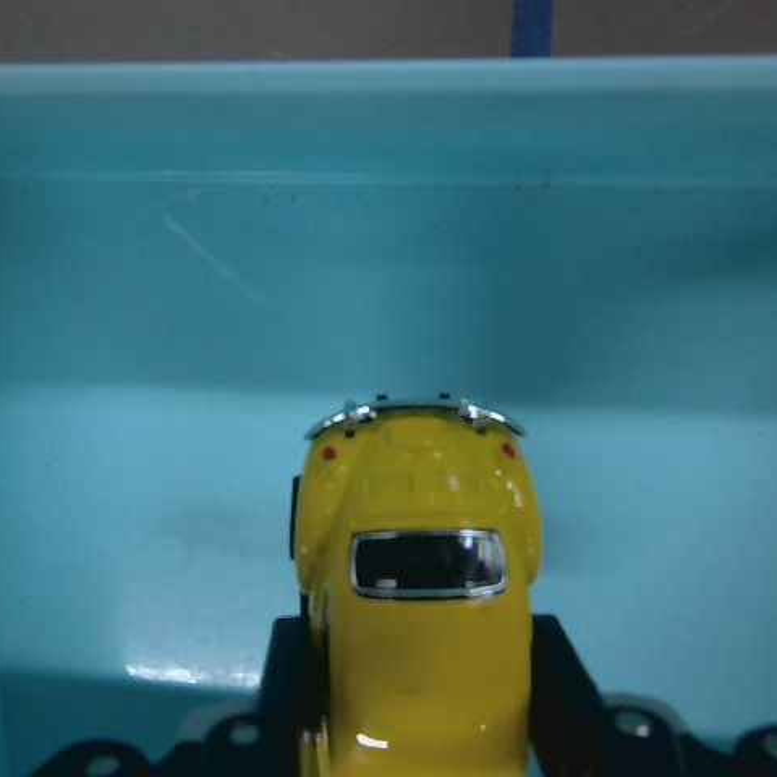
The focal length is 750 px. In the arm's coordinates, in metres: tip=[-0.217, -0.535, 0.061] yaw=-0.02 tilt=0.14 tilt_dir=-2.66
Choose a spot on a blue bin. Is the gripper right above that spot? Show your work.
Blue bin: pixel (117, 275)
Where the gripper would land: (415, 661)
Offset right in the picture ≈ -0.089 m
Offset up in the picture ≈ 0.082 m
Picture right, in the arm's axes = (cos(yaw), sin(yaw)) = (cos(-0.02), sin(-0.02)) = (1.000, -0.020)
Picture up, in the arm's axes = (-sin(yaw), cos(yaw)) = (0.020, 1.000)
Move = offset right * picture right + offset up * picture up = -0.089 * (1.000, -0.020) + 0.082 * (0.020, 1.000) = (-0.087, 0.084) m
Target = tip + move = (-0.217, -0.535) + (-0.087, 0.084) = (-0.304, -0.451) m
Distance to move = sqrt((-0.087)^2 + 0.084^2) = 0.121 m
Lined up (within 0.02 m)? 0.121 >= 0.02, so no
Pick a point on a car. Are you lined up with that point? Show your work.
Car: pixel (418, 534)
Where the gripper would land: (415, 661)
Offset right in the picture ≈ 0.002 m
Offset up in the picture ≈ 0.038 m
Picture right, in the arm's axes = (cos(yaw), sin(yaw)) = (cos(-0.02), sin(-0.02)) = (1.000, -0.020)
Picture up, in the arm's axes = (-sin(yaw), cos(yaw)) = (0.020, 1.000)
Move = offset right * picture right + offset up * picture up = 0.002 * (1.000, -0.020) + 0.038 * (0.020, 1.000) = (0.003, 0.038) m
Target = tip + move = (-0.217, -0.535) + (0.003, 0.038) = (-0.214, -0.497) m
Distance to move = sqrt(0.003^2 + 0.038^2) = 0.038 m
Lined up (within 0.02 m)? 0.038 >= 0.02, so no
